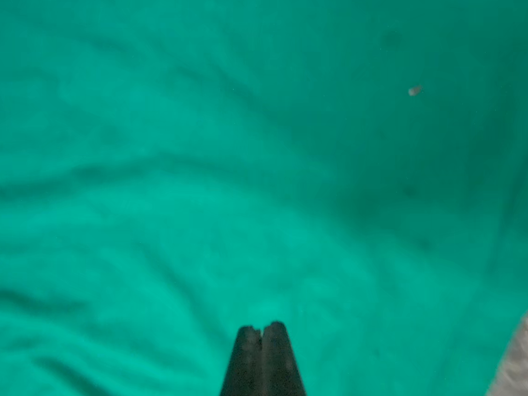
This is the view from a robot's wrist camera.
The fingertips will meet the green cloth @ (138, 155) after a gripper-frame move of 6.0 centimeters to the left, 2.5 centimeters up and 7.2 centimeters forward.
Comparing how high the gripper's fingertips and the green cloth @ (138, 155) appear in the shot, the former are lower.
